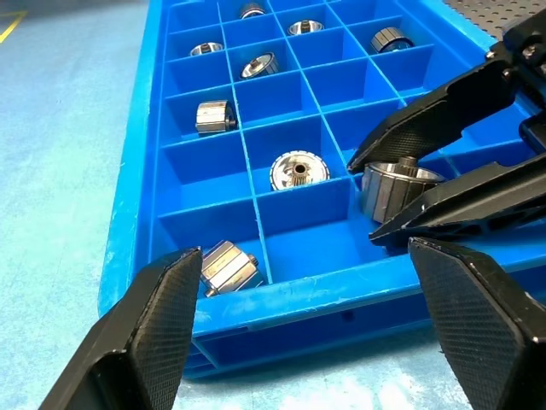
Q1. How far does the spot at (478, 114) sit from the spot at (264, 283)?
A: 5.1 inches B: 9.1 inches C: 16.2 inches
A1. A

Q2. How far does the spot at (13, 120) sit from the spot at (8, 55)?
A: 19.7 inches B: 36.3 inches C: 5.8 inches D: 10.7 inches
A2. C

Q3. How far does the spot at (159, 111) sit from the spot at (109, 93)?
A: 21.7 inches B: 11.0 inches C: 5.6 inches D: 43.0 inches
A3. C

Q4. What is the depth value of the spot at (13, 120)?
A: 6.7 inches B: 12.0 inches
A4. B

Q5. Farther one, the spot at (478, 114) or the spot at (159, 111)?
A: the spot at (478, 114) B: the spot at (159, 111)
A5. B

